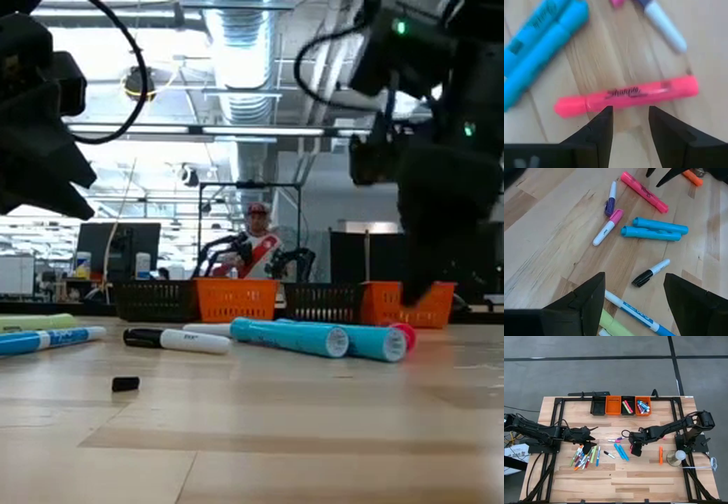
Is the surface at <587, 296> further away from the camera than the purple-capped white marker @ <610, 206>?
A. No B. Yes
A

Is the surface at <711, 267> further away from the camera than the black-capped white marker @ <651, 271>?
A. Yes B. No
A

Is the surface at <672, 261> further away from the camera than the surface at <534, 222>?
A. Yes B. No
A

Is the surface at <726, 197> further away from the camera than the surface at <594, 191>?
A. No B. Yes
B

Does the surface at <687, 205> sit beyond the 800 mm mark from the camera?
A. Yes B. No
B

